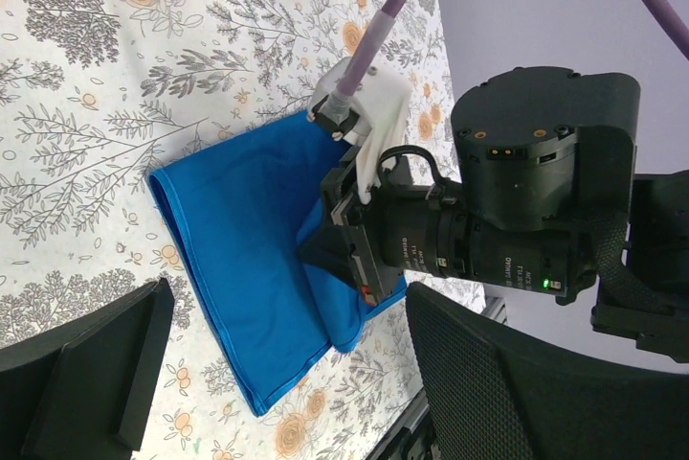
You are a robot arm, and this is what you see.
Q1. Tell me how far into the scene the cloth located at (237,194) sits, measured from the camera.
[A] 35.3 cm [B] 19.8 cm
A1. A

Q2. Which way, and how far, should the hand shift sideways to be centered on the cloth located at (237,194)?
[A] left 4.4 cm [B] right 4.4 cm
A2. A

